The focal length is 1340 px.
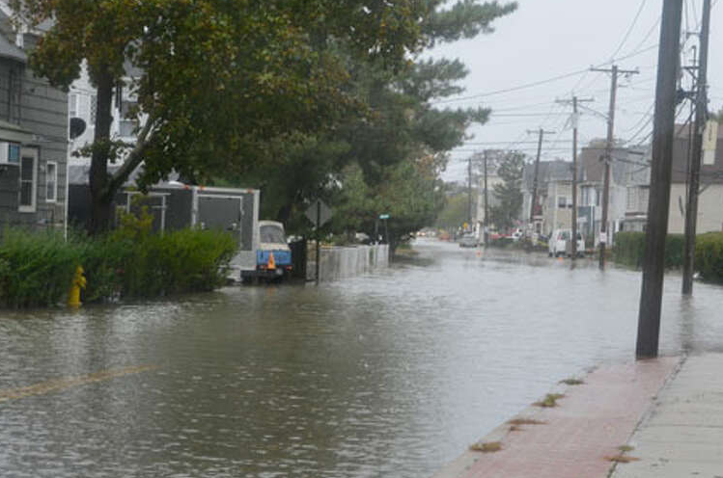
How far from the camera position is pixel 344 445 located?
1096 cm

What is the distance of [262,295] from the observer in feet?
113

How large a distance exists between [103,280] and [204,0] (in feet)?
21.1

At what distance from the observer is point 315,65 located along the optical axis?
30999 mm

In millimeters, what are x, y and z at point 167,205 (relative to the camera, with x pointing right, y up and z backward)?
(-5889, 1012, -40466)

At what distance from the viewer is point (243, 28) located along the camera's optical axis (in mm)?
26771

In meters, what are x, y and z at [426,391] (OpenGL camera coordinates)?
(0.72, -1.69, -14.78)

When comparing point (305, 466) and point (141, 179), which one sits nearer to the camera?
point (305, 466)

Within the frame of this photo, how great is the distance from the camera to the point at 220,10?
26.7 meters

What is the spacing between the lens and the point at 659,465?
983 cm

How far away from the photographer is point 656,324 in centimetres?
1954

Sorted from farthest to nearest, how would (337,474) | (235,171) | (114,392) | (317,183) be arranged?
(317,183) → (235,171) → (114,392) → (337,474)

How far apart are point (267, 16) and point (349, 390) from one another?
14157 mm

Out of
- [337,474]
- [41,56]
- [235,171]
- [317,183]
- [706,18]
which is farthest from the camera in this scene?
[317,183]

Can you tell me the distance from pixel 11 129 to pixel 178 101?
3624mm

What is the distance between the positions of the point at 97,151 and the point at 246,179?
1961 centimetres

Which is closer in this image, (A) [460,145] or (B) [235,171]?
(B) [235,171]

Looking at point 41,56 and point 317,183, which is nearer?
point 41,56

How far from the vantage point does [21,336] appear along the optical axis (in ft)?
63.9

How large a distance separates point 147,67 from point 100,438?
60.6ft

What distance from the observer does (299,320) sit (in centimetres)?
2551

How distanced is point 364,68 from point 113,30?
2253cm

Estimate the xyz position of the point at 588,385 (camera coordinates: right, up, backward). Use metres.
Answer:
(2.65, -1.71, -15.66)
